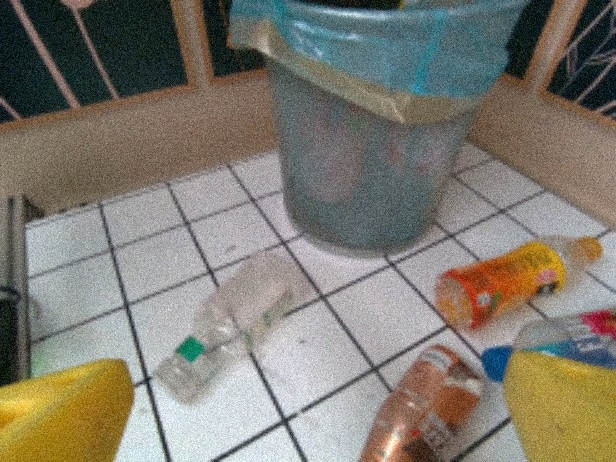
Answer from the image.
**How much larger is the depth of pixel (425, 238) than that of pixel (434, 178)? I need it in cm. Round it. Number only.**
10

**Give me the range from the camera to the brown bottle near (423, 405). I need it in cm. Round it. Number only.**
29

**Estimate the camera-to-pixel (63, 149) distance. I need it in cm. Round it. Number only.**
56

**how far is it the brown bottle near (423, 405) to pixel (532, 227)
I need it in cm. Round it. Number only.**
34

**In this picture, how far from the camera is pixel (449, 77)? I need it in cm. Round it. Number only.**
30

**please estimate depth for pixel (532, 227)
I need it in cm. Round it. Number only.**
52

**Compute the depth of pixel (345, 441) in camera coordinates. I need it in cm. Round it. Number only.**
33

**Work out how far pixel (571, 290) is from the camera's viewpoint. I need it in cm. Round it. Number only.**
44

